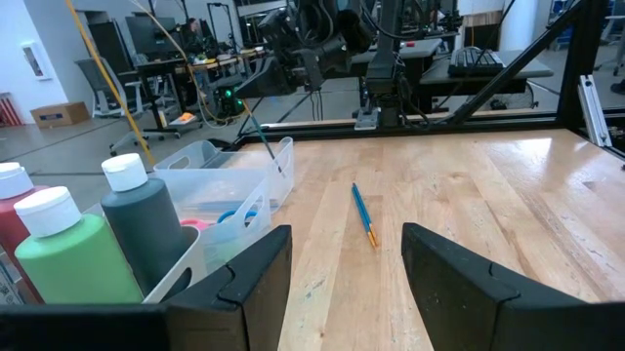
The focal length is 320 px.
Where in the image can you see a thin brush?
(268, 147)

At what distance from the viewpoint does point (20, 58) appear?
4717 millimetres

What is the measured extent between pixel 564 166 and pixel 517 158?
68 millimetres

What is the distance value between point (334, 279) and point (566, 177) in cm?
39.6

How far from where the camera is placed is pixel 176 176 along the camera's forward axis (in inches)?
18.14

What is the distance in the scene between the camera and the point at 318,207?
47.6 cm

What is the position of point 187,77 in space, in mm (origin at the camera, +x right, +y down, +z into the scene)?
(-1769, -1401, 4354)

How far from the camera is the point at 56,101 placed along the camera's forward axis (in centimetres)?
497.9

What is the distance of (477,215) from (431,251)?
37.2 centimetres

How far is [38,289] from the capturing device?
0.651ft

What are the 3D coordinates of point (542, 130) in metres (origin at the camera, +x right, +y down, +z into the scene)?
(0.478, -0.102, 0.658)

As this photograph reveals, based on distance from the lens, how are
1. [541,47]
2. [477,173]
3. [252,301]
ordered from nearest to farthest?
[252,301], [477,173], [541,47]

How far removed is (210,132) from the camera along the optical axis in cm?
405.0

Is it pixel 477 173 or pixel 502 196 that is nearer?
pixel 502 196

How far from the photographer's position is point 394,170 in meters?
0.56

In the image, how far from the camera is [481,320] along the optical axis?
6.2 cm

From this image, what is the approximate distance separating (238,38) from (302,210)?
519.4 centimetres

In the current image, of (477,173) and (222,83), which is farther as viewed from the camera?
(222,83)
